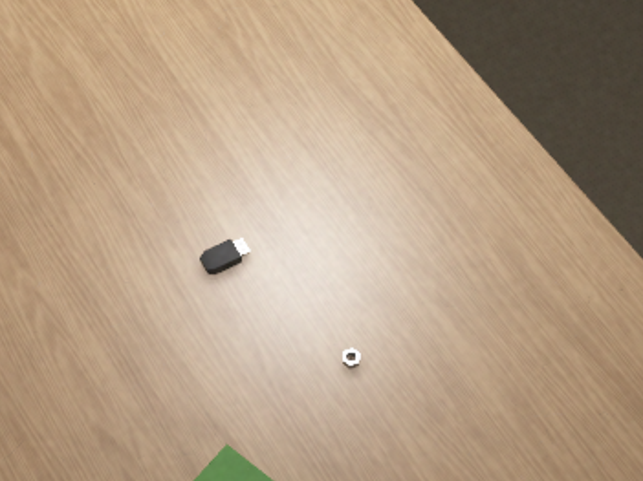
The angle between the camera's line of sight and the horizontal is 59 deg.
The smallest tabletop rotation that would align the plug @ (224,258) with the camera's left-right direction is 29 deg.
